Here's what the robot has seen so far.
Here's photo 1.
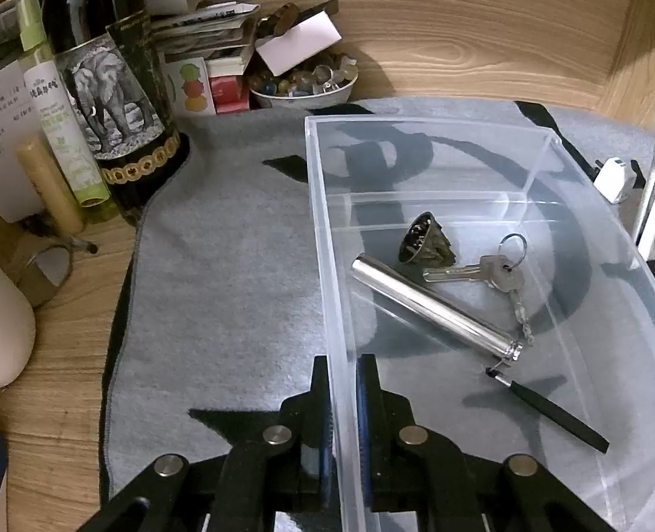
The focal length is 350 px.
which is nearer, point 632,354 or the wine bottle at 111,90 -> Point 632,354.
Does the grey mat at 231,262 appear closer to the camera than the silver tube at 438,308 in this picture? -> Nope.
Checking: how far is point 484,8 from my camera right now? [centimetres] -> 30.7 centimeters.
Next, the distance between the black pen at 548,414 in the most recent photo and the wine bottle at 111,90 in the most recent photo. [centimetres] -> 31.5 centimeters.
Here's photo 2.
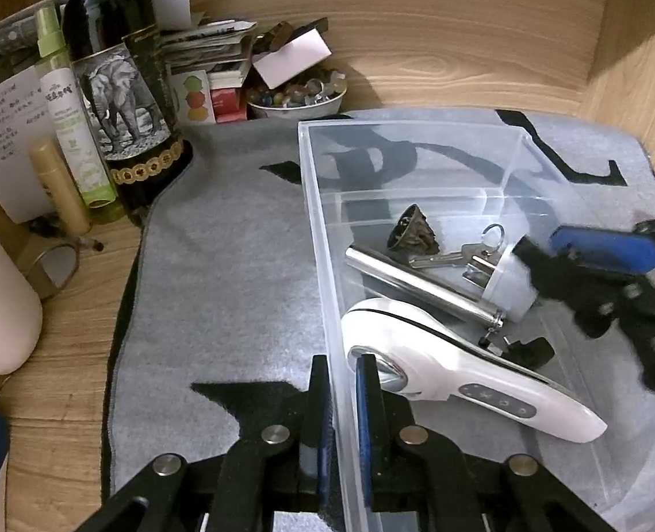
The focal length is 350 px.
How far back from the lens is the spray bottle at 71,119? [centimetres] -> 21.3 centimeters.
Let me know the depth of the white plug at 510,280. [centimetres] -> 17.6 centimeters.
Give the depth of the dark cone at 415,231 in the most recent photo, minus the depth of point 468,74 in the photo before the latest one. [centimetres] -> -16.5 centimeters.
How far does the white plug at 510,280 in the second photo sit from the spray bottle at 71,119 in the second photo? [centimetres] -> 33.7 centimeters.
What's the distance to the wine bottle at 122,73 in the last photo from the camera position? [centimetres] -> 18.2 centimeters.
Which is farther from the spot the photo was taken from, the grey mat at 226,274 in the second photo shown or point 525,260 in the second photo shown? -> The grey mat at 226,274 in the second photo shown.
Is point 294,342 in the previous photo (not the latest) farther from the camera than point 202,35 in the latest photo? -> Nope.
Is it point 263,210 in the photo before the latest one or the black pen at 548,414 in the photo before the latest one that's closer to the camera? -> The black pen at 548,414 in the photo before the latest one.
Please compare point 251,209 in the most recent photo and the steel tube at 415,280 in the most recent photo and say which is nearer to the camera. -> The steel tube at 415,280 in the most recent photo.
